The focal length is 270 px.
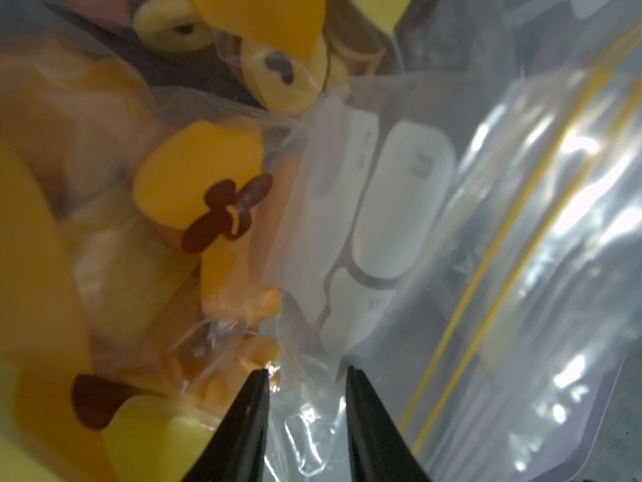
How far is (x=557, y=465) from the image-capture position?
0.354 metres

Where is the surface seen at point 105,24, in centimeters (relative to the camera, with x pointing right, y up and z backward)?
(-7.1, 6.7, -8.3)

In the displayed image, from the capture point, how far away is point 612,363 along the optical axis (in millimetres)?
349

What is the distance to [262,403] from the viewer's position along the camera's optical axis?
0.278ft

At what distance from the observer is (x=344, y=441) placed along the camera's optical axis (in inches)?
5.22

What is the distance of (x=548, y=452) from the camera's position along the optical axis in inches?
13.15

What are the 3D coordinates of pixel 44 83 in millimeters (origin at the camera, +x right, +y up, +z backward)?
(-73, 39, -66)

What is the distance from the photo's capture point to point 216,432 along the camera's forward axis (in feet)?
0.216

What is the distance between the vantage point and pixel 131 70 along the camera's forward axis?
0.269 feet

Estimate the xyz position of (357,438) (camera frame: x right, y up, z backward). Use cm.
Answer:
(1.1, -5.5, -8.3)

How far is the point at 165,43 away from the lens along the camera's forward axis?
8.7cm

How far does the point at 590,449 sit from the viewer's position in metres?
0.387
